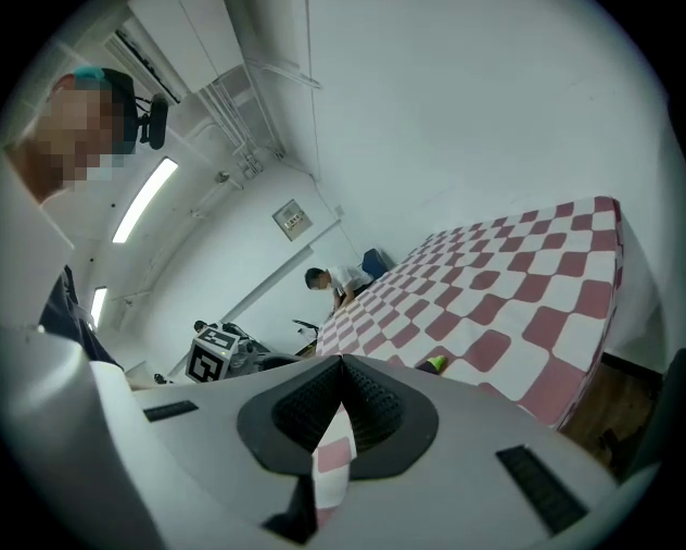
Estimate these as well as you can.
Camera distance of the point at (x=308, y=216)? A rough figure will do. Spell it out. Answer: Nine feet
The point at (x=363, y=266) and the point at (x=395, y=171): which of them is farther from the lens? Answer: The point at (x=363, y=266)
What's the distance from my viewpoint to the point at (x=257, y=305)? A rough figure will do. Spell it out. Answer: Nine feet
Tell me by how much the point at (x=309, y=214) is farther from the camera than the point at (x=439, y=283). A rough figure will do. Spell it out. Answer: Seven feet
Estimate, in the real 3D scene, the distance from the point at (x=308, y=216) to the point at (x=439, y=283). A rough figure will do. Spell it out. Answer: Eight feet
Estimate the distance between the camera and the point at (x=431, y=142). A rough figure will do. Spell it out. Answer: Two feet
